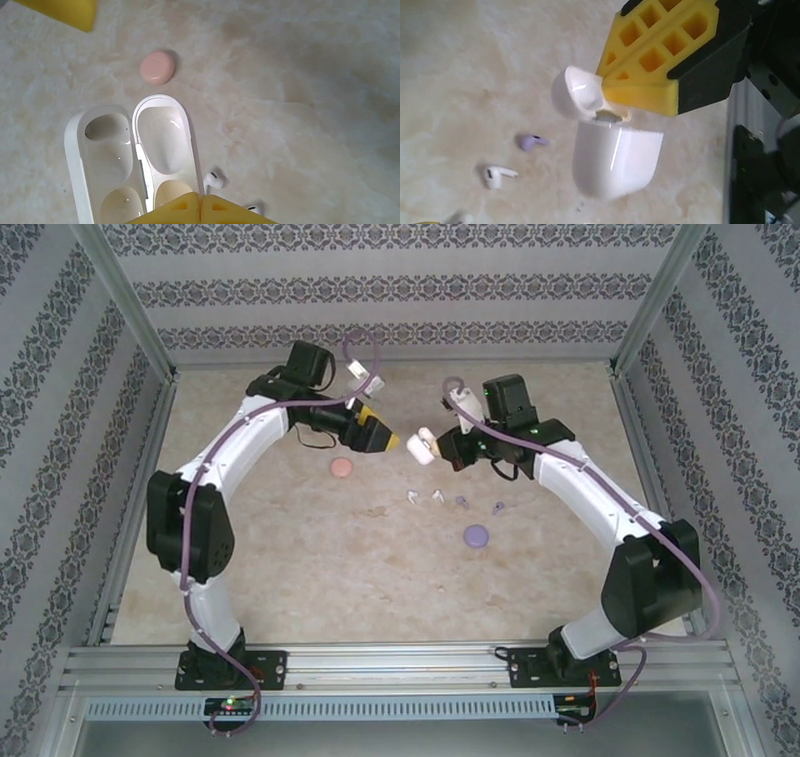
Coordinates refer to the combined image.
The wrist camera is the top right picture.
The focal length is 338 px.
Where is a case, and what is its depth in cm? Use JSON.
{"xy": [615, 155], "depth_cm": 12.2}
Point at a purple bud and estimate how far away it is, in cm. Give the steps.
Pixel: (532, 140)
Edge pixels: (519, 145), (544, 137)
Apparent size = sqrt((544 - 519)^2 + (145 - 137)^2) = 26 px
True size ≈ 2.6 cm
Distance from the camera = focal length * true size / apparent size = 338 * 2.6 / 26 = 33.8 cm
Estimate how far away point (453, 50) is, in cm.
35.1
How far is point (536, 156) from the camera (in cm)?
35.3
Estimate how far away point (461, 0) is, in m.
0.383
